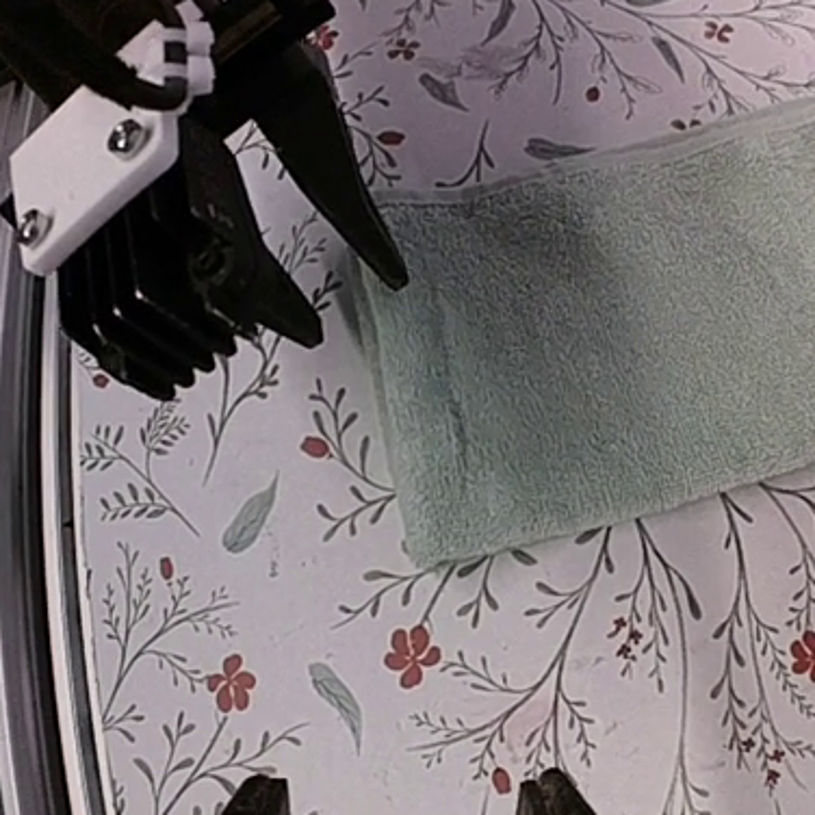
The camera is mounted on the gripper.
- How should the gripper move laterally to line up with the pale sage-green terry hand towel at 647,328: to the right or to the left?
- right
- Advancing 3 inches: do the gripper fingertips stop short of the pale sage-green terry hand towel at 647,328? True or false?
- true
